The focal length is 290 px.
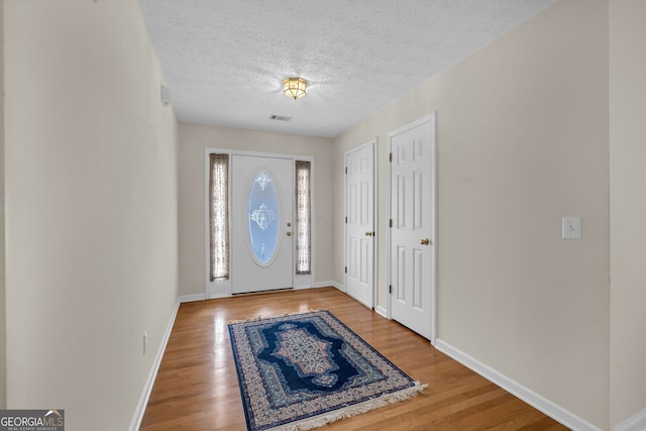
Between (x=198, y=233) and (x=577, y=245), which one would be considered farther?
(x=198, y=233)

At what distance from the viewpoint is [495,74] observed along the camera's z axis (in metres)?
2.12

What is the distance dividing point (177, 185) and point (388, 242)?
286cm

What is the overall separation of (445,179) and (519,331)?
1.30 metres

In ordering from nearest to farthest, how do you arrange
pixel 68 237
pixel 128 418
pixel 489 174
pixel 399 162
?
pixel 68 237 < pixel 128 418 < pixel 489 174 < pixel 399 162

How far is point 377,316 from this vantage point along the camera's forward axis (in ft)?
11.4

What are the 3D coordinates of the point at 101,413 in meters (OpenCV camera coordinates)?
(-0.88, 0.78, 1.13)

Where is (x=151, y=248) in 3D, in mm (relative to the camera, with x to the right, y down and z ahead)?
(-1262, 246, 2109)

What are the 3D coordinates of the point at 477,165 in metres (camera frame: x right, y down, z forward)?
(1.23, -0.40, 2.26)

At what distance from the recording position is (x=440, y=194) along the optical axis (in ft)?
8.60

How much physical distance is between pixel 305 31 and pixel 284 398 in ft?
8.32

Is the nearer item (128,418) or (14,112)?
(14,112)

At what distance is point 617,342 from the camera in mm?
1543

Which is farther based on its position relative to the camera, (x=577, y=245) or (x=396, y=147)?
(x=396, y=147)

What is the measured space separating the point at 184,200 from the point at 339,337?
2798 millimetres

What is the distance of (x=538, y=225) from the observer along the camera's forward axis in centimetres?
185

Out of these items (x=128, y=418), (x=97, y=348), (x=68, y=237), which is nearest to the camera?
(x=68, y=237)

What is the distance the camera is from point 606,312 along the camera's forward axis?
5.05 feet

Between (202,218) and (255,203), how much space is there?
790 millimetres

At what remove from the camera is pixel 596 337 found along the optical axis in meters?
1.57

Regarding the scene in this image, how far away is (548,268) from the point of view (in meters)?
1.80

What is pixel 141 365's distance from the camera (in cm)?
182

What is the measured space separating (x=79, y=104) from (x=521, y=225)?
2434mm
